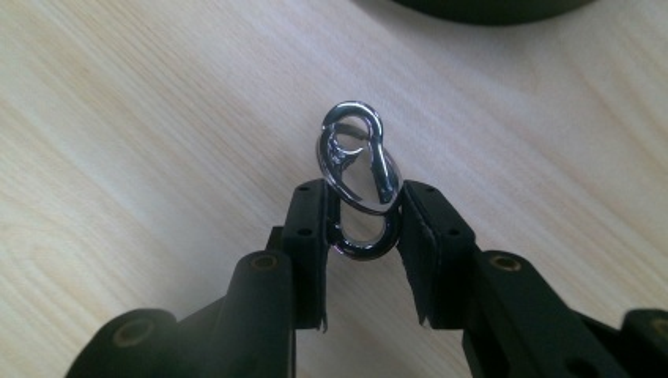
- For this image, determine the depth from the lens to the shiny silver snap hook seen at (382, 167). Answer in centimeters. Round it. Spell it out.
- ten centimetres
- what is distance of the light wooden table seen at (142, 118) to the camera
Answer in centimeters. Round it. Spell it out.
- twelve centimetres
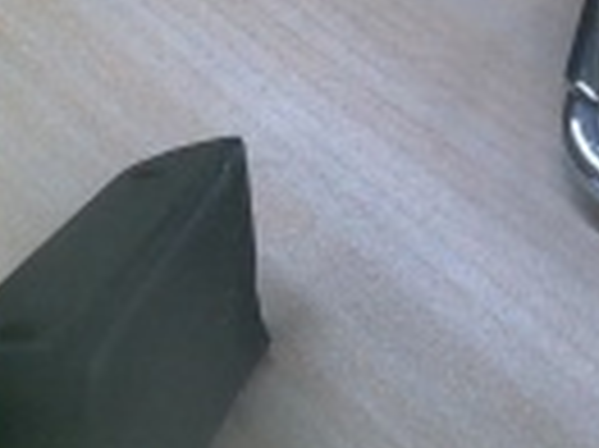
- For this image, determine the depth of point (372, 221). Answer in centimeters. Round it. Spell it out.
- eleven centimetres
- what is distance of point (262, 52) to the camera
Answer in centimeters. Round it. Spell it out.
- twelve centimetres
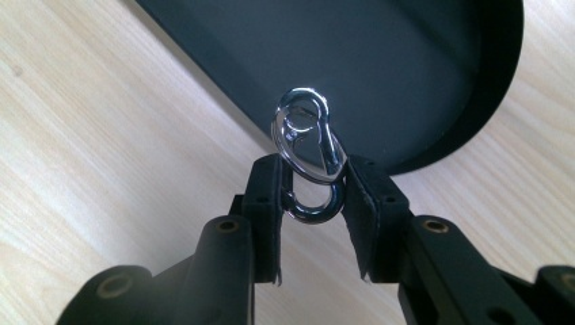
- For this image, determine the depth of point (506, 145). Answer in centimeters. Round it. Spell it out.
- eighteen centimetres
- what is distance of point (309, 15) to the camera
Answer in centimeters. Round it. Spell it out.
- seventeen centimetres
